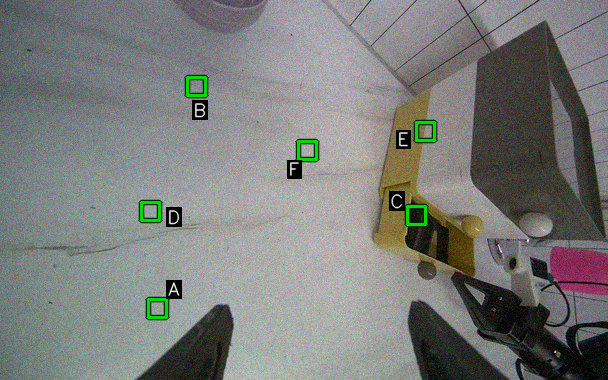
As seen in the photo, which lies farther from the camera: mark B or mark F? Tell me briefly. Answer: Farther: mark F
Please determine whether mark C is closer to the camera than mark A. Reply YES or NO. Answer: NO
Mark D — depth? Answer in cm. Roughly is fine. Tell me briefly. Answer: Mark D sits about 20 cm away.
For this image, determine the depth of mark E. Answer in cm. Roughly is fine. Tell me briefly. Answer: Maybe 35 cm.
